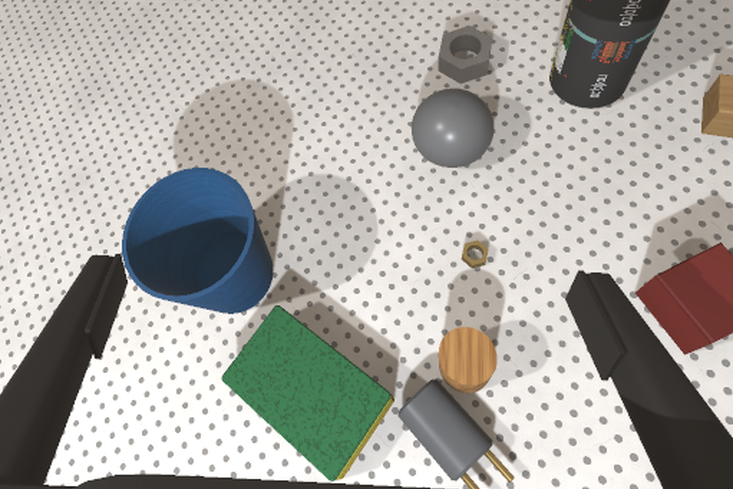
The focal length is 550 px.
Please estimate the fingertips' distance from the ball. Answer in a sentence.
It's 26.6 cm.
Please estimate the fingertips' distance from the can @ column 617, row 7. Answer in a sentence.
It's 28.5 cm.
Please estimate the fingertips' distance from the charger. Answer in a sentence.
It's 23.9 cm.
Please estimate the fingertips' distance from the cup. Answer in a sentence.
It's 30.0 cm.
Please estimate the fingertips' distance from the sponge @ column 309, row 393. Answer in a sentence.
It's 23.6 cm.
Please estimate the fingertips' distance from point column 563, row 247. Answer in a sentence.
It's 29.9 cm.
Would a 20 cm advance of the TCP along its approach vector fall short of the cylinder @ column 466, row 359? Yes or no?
no
